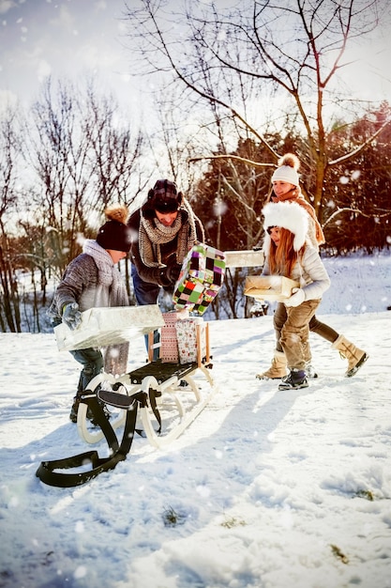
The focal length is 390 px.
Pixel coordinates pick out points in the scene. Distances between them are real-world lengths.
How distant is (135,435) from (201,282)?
1249 millimetres

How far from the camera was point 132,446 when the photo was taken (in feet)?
8.42

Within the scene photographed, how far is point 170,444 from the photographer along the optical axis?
2.54 m

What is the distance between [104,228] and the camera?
129 inches

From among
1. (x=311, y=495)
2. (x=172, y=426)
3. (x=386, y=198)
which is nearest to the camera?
(x=311, y=495)

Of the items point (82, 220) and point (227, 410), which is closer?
point (227, 410)

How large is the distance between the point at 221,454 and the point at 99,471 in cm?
73

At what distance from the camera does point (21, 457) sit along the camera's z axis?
2.54 meters

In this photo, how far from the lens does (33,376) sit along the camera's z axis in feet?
16.2

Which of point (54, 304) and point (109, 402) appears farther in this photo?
point (54, 304)

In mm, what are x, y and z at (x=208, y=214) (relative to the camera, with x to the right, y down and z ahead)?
(647, -3907, 19094)

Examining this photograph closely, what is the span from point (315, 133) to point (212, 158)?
114 inches

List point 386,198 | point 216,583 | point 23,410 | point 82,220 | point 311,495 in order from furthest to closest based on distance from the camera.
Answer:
point 386,198 > point 82,220 > point 23,410 > point 311,495 > point 216,583

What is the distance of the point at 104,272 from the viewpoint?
10.5 ft

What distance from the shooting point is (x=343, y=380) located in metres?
3.60

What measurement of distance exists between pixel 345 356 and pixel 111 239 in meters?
2.48

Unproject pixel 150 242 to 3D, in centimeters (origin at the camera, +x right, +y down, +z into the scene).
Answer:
(-42, -48, 360)

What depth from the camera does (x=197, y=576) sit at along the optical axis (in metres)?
1.45

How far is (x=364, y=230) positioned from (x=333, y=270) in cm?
376

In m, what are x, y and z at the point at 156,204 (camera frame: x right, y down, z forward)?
(-0.34, -0.78, 3.37)

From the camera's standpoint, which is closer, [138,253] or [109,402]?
[109,402]

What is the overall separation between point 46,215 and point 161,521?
13491 mm

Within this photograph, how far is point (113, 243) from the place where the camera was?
10.6ft
